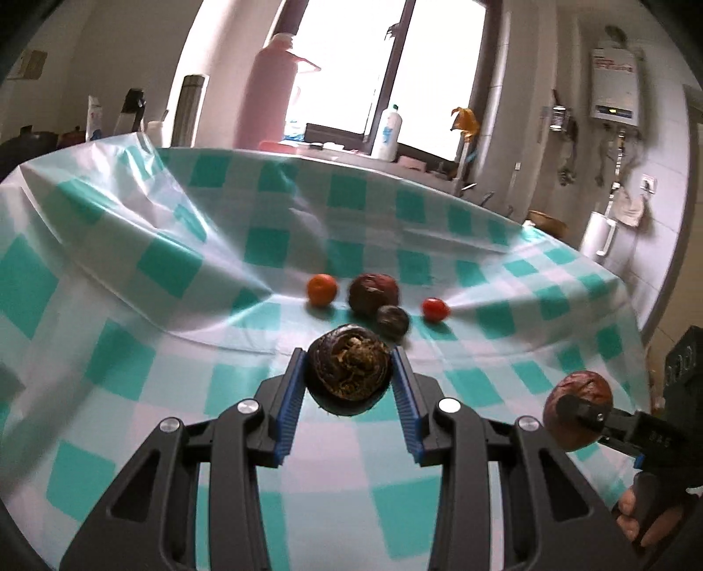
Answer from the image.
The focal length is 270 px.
Depth to the dark brown round fruit seen at (349, 369), please.
Around 10.1 cm.

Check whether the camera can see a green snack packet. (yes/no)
no

Need to know the nearer one: the spot at pixel (227, 321) or the spot at pixel (325, 247).
The spot at pixel (227, 321) is closest.

Locate a green-and-white checked plastic cloth and estimate the distance from the camera (cm).
(175, 263), 22.2 cm

Locate a small dark fruit with one point.
(393, 320)

Locate the steel flask and estimate the distance from the camera (cm).
(190, 110), 43.7 cm

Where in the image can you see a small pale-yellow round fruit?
I'd need a view that shows the small pale-yellow round fruit, and this one doesn't.

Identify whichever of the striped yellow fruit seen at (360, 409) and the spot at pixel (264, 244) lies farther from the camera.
I don't see the striped yellow fruit anywhere in the frame.

